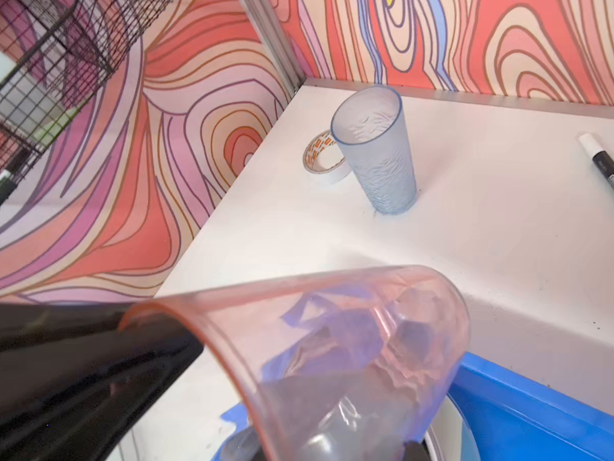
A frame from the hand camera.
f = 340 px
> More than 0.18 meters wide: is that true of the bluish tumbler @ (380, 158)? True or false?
false
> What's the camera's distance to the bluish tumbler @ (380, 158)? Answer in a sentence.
The camera sees the bluish tumbler @ (380, 158) at a depth of 380 millimeters.
